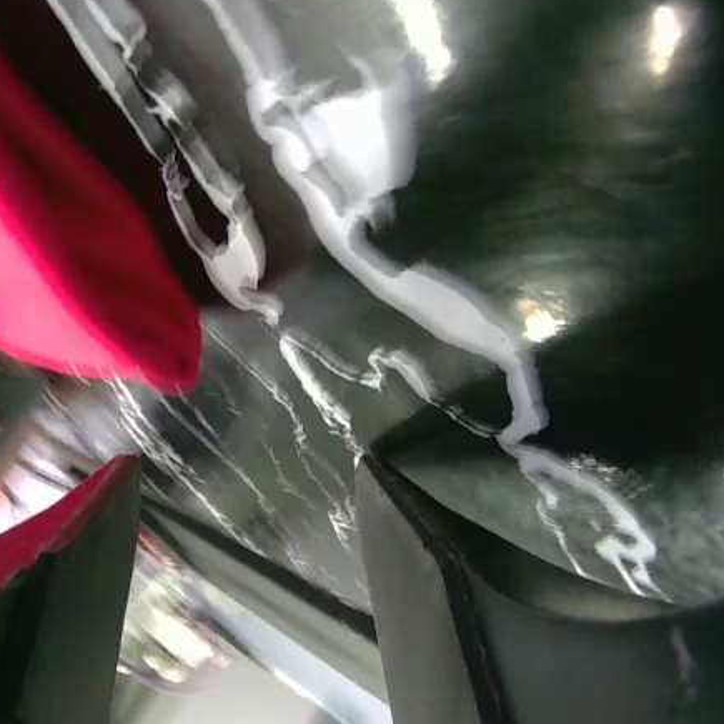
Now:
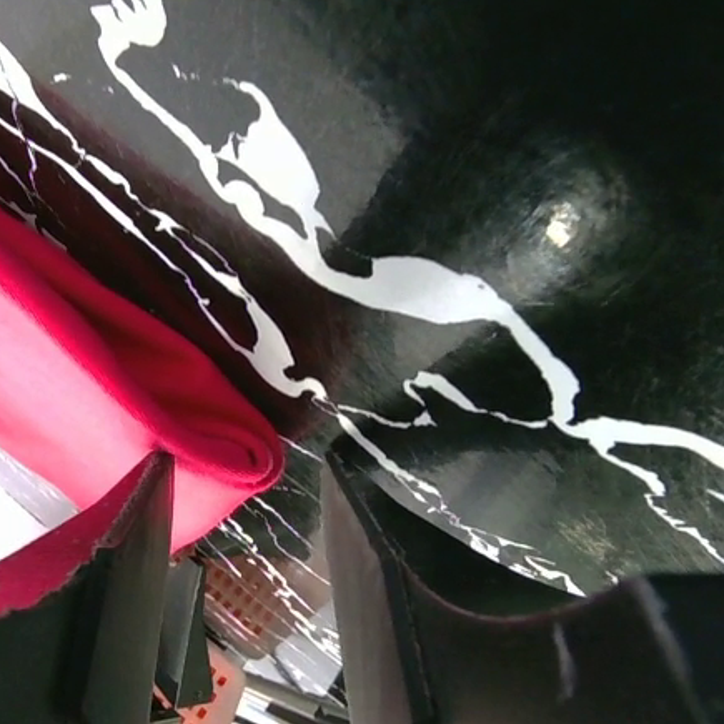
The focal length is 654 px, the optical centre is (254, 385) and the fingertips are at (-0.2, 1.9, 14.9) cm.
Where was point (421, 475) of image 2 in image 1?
[340, 411]
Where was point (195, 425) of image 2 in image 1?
[135, 326]
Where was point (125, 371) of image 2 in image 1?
[60, 241]
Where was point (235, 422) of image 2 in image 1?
[169, 315]
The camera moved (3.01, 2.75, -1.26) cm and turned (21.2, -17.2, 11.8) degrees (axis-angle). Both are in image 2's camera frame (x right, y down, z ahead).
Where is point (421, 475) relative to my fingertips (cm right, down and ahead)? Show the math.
In image 1: (340, 411)
Lens distortion: small
With the camera's turn undone = (340, 411) rotated by (-21.2, 17.2, -11.8) degrees = (606, 639)
Disparity in x = 606 - 421 = 185 px
Pixels from centre = 606 - 254 = 352 px
Depth = (focal length * move right - pixels from centre * move ahead) / disparity = (654 * 3.01 - 352 * (-1.26)) / 185 = (1968.54 - (-443.52)) / 185 = 2412.06 / 185 = 13.0 cm
Right of the camera = (x - centre x) * depth / focal length = (421 - 254) * 13.0 / 654 = 3.3 cm
Down from the camera = (y - centre y) * depth / focal length = (475 - 385) * 13.0 / 654 = 1.8 cm
From the fingertips = (right, down, depth) - fingertips = (3.3, 1.8, 13.0) - (-0.2, 1.9, 14.9) = (3.5, -0.1, -1.9) cm
Between the fingers? maybe
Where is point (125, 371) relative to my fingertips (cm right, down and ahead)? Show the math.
In image 1: (60, 241)
Lens distortion: small
With the camera's turn undone = (60, 241) rotated by (-21.2, 17.2, -11.8) degrees = (264, 508)
Disparity in x = 264 - 125 = 139 px
Pixels from centre = 264 - 254 = 10 px
Depth = (focal length * move right - pixels from centre * move ahead) / disparity = (654 * 3.01 - 10 * (-1.26)) / 139 = (1968.54 - (-12.6)) / 139 = 1981.14 / 139 = 14.3 cm
Right of the camera = (x - centre x) * depth / focal length = (125 - 254) * 14.3 / 654 = -2.8 cm
Down from the camera = (y - centre y) * depth / focal length = (371 - 385) * 14.3 / 654 = -0.3 cm
From the fingertips = (right, down, depth) - fingertips = (-2.8, -0.3, 14.3) - (-0.2, 1.9, 14.9) = (-2.6, -2.2, -0.6) cm
Between the fingers? no
